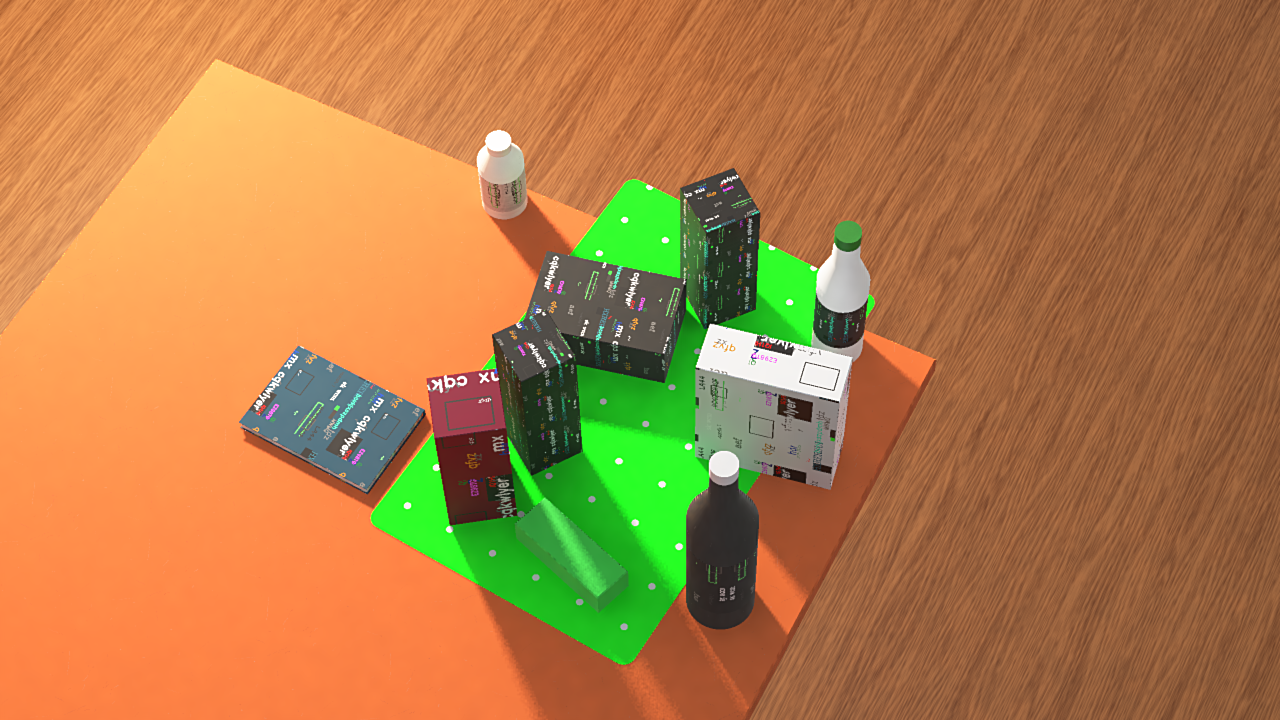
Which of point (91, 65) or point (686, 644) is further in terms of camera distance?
point (91, 65)

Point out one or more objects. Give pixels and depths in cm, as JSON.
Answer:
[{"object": "box", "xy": [472, 446], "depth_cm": 253.2}]

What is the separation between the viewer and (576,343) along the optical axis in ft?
8.993

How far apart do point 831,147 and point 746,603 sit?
1.628 m

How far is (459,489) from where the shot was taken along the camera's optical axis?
2606 millimetres

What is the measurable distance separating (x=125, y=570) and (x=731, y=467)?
2.412 ft

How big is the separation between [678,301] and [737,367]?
224 mm

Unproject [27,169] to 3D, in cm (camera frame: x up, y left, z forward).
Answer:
(32.6, 104.7, 406.1)

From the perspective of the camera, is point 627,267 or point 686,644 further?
point 627,267

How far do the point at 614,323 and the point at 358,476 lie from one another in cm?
34.1

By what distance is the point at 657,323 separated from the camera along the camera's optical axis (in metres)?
2.736

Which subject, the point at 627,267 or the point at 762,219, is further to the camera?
the point at 762,219

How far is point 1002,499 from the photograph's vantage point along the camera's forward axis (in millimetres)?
3693

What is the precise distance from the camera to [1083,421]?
12.352 ft

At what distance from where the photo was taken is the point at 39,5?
13.957 feet

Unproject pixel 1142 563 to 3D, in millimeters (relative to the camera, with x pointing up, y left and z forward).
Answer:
(-311, -768, 3630)

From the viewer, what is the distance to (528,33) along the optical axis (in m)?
4.202

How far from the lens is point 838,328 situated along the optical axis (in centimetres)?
270.6
